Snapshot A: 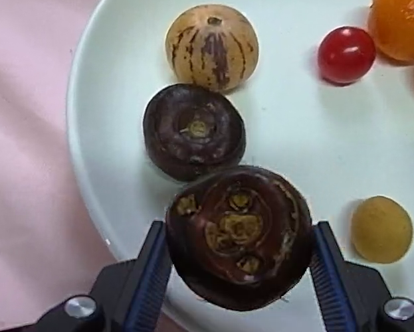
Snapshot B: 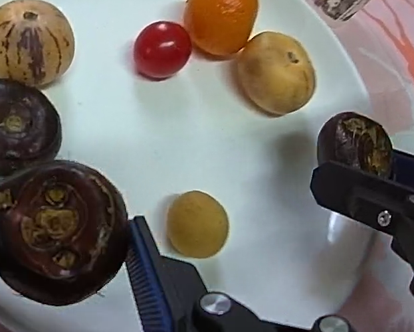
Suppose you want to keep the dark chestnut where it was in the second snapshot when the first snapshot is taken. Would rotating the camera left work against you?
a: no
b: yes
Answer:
b: yes
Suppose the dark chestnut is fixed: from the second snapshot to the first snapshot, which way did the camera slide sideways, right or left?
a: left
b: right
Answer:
a: left
